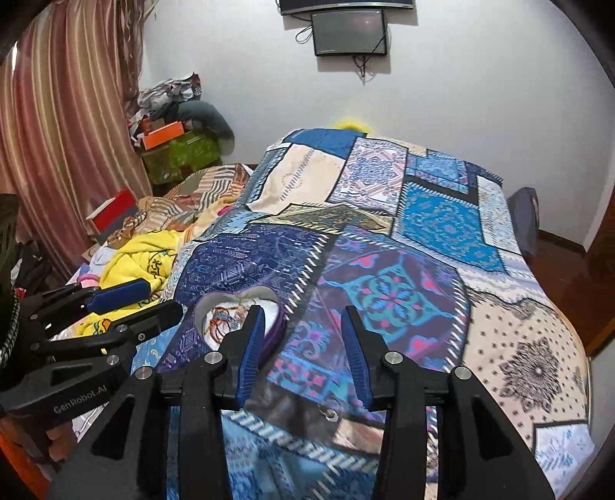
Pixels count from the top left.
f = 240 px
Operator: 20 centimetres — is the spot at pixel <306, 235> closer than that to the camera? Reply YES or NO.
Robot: NO.
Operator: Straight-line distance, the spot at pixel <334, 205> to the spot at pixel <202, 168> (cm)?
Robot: 140.0 centimetres.
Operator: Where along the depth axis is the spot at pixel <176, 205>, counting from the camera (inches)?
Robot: 35.0 inches.
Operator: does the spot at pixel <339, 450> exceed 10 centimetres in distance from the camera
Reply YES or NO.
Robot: YES.
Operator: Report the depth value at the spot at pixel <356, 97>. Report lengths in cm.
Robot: 112.8 centimetres.
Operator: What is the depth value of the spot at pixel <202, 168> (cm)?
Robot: 156.0 centimetres.
